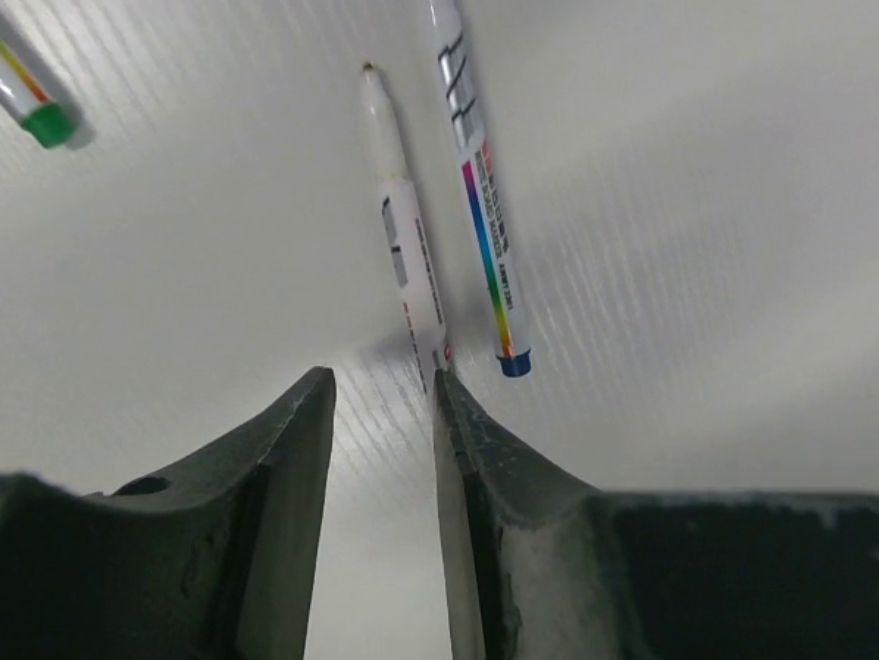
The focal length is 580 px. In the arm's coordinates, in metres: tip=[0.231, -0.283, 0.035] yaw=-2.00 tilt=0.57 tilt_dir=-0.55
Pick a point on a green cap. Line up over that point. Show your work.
Green cap: pixel (47, 124)
Where the gripper would land: (406, 349)
Error right in the picture ~ -0.089 m
Error up in the picture ~ 0.066 m
Picture right, in the arm's axes = (cos(yaw), sin(yaw)) = (cos(-2.00), sin(-2.00)) = (-0.416, -0.909)
Picture up, in the arm's axes = (-sin(yaw), cos(yaw)) = (0.909, -0.416)
Move = error right * picture right + error up * picture up = -0.089 * (-0.416, -0.909) + 0.066 * (0.909, -0.416) = (0.097, 0.053) m
Goal = tip + move = (0.231, -0.283) + (0.097, 0.053) = (0.328, -0.230) m
Length of the move = sqrt(0.097**2 + 0.053**2) = 0.111 m
Lined up before the move (within 0.02 m)? 0.111 >= 0.02, so no
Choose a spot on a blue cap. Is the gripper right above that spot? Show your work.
Blue cap: pixel (515, 366)
Where the gripper would land: (406, 349)
Error right in the picture ~ 0.031 m
Error up in the picture ~ -0.002 m
Picture right, in the arm's axes = (cos(yaw), sin(yaw)) = (cos(-2.00), sin(-2.00)) = (-0.416, -0.909)
Picture up, in the arm's axes = (-sin(yaw), cos(yaw)) = (0.909, -0.416)
Move = error right * picture right + error up * picture up = 0.031 * (-0.416, -0.909) + (-0.002) * (0.909, -0.416) = (-0.015, -0.027) m
Goal = tip + move = (0.231, -0.283) + (-0.015, -0.027) = (0.216, -0.310) m
Length of the move = sqrt((-0.015)**2 + (-0.027)**2) = 0.031 m
Lined up (within 0.02 m)? 0.031 >= 0.02, so no
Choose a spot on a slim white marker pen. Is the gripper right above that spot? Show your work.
Slim white marker pen: pixel (397, 190)
Where the gripper would land: (406, 349)
Error right in the picture ~ -0.002 m
Error up in the picture ~ 0.047 m
Picture right, in the arm's axes = (cos(yaw), sin(yaw)) = (cos(-2.00), sin(-2.00)) = (-0.416, -0.909)
Picture up, in the arm's axes = (-sin(yaw), cos(yaw)) = (0.909, -0.416)
Move = error right * picture right + error up * picture up = -0.002 * (-0.416, -0.909) + 0.047 * (0.909, -0.416) = (0.044, -0.018) m
Goal = tip + move = (0.231, -0.283) + (0.044, -0.018) = (0.275, -0.301) m
Length of the move = sqrt(0.044**2 + (-0.018)**2) = 0.048 m
Lined up (within 0.02 m)? 0.048 >= 0.02, so no
